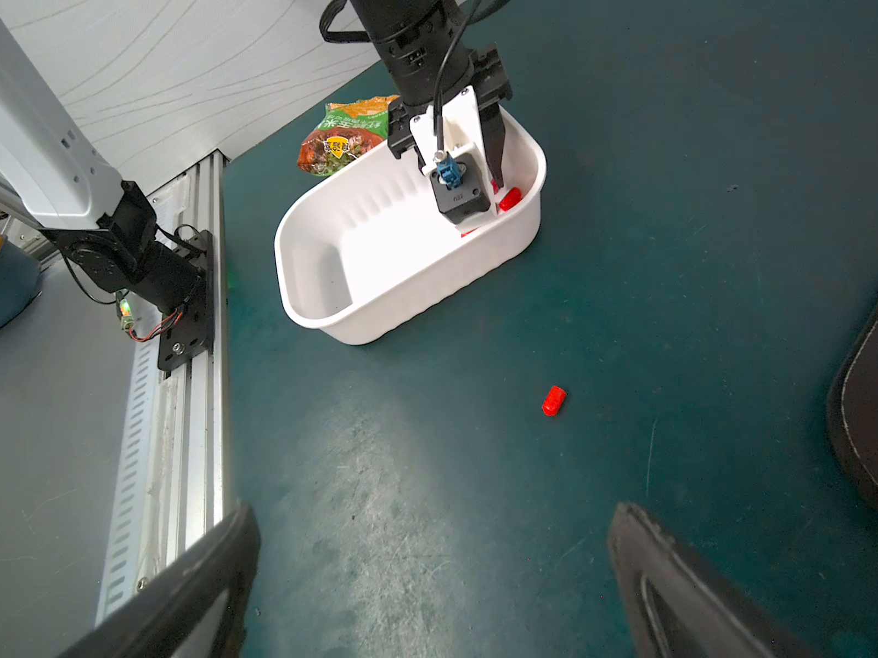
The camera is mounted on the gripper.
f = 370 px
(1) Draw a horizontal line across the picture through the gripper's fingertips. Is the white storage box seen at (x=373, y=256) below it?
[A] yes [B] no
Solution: B
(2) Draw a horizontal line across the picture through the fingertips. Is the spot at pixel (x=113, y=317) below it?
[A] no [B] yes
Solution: A
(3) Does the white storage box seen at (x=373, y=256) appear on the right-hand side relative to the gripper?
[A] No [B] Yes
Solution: A
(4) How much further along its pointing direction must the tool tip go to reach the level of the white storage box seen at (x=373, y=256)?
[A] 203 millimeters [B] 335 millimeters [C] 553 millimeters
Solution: B
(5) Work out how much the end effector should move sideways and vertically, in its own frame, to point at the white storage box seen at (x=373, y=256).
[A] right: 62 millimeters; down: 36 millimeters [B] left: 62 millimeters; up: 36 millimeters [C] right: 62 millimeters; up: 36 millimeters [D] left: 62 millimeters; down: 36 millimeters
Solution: D
